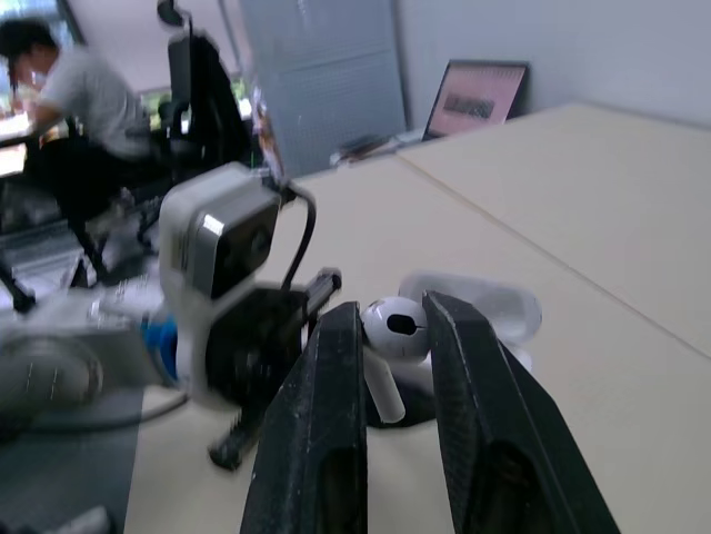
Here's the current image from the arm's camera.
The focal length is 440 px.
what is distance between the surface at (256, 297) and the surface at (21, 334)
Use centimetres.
13.6 cm.

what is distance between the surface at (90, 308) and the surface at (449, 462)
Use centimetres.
23.7 cm.

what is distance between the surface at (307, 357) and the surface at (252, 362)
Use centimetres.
13.4 cm.

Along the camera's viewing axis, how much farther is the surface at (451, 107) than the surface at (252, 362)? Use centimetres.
99.0 cm.

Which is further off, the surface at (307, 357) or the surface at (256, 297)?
The surface at (256, 297).

